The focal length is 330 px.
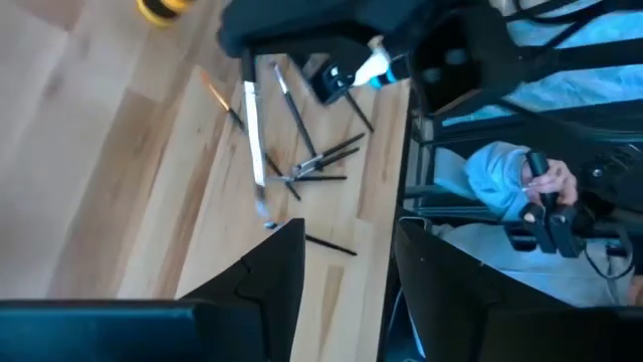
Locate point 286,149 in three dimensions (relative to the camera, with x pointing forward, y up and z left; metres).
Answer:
(0.375, 0.040, 0.042)

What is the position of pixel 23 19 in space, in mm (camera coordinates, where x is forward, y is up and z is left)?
(217, 110, 201)

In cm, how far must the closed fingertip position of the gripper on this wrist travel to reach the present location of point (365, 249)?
36.9

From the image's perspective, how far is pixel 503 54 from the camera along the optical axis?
0.562 ft

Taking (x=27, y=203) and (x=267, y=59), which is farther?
(x=267, y=59)

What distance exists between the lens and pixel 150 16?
0.881 ft

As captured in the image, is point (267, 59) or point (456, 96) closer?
point (456, 96)

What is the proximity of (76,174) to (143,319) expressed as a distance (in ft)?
0.835

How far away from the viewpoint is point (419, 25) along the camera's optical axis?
0.171 metres

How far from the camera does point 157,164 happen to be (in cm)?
27.2

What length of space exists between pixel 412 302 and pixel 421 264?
0.015m

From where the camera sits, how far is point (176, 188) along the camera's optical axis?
0.283 meters

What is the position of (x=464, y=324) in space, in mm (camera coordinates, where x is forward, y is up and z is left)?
(65, -28, -28)

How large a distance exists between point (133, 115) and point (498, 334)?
0.945ft

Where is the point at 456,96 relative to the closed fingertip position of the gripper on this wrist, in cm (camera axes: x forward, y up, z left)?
(6.6, 6.7, -6.2)

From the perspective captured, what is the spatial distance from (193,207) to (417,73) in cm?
21.8

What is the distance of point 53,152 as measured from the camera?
0.224m

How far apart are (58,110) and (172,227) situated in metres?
0.118

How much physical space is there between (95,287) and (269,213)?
165mm

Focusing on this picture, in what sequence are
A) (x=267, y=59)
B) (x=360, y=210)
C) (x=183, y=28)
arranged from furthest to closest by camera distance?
1. (x=360, y=210)
2. (x=267, y=59)
3. (x=183, y=28)

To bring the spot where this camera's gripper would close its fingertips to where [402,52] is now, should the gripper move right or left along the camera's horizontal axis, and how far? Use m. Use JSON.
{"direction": "right", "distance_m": 0.037}

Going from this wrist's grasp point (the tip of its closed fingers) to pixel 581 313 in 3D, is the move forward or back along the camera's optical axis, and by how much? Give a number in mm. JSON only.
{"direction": "back", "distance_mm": 71}

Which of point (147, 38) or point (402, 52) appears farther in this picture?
point (147, 38)

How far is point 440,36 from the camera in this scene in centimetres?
17.6

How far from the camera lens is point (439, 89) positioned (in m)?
0.184

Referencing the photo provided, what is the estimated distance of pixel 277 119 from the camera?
368mm

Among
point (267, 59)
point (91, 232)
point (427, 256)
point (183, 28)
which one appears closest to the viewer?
point (427, 256)
